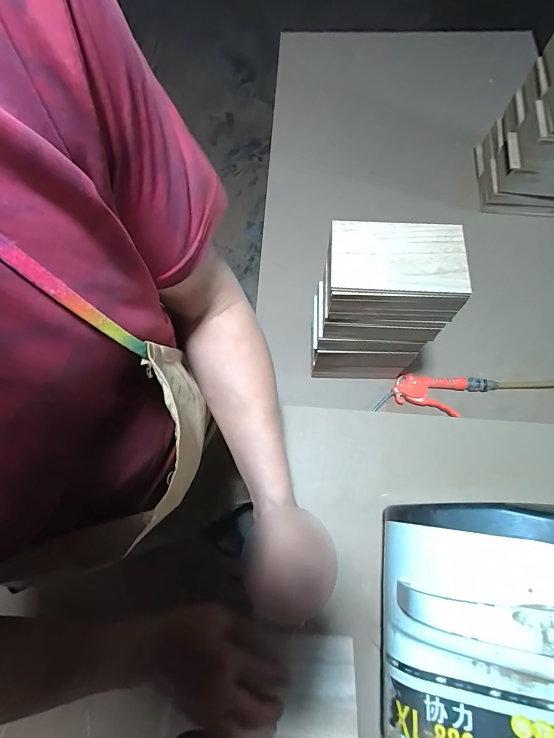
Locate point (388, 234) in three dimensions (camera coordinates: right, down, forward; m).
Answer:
(0.137, -0.166, 0.431)

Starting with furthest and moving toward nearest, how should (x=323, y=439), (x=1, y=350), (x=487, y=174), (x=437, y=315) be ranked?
1. (x=487, y=174)
2. (x=323, y=439)
3. (x=437, y=315)
4. (x=1, y=350)

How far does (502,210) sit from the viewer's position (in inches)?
32.33

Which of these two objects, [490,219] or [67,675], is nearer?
[67,675]

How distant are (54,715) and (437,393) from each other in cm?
166.7

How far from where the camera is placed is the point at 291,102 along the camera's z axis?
1166mm

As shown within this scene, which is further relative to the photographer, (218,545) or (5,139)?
(218,545)

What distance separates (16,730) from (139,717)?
1.291 feet

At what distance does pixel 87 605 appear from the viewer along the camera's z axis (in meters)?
0.390

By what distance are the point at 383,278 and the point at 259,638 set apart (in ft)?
1.460

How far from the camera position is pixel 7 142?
13.0cm

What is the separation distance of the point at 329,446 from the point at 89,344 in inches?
15.07

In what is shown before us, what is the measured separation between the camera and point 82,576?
418 mm

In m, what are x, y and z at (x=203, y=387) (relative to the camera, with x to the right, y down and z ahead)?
(-0.077, 0.019, 0.370)

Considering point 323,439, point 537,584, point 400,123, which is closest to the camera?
point 537,584

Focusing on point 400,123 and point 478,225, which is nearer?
point 478,225

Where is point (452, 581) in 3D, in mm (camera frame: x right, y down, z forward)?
(175, 212, 350)

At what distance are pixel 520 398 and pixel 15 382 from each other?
78.7 centimetres

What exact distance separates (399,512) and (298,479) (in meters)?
0.142

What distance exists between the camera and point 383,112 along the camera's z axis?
109.7cm

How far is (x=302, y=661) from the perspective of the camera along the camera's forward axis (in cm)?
41.6

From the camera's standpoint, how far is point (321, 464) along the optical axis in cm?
50.1

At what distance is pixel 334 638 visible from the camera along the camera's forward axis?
423mm
